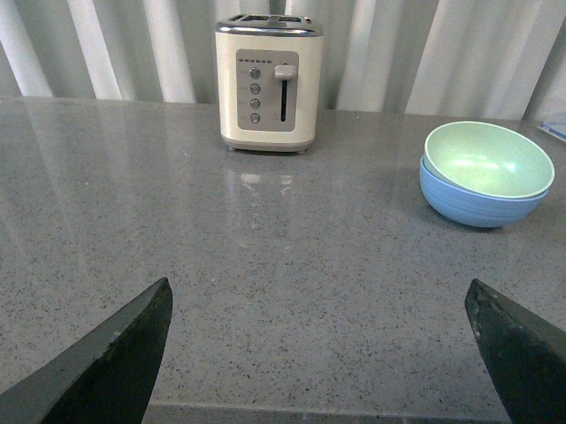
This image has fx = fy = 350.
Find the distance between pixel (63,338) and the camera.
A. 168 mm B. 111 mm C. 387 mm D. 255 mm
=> D. 255 mm
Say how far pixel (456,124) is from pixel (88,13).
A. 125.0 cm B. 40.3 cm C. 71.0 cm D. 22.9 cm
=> C. 71.0 cm
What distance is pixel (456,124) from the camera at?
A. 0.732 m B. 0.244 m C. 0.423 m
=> C. 0.423 m
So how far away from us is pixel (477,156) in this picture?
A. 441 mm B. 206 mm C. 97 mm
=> A. 441 mm
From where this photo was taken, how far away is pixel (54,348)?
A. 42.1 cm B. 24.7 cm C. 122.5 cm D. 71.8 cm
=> B. 24.7 cm
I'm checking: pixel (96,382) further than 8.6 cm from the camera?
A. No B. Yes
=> A. No
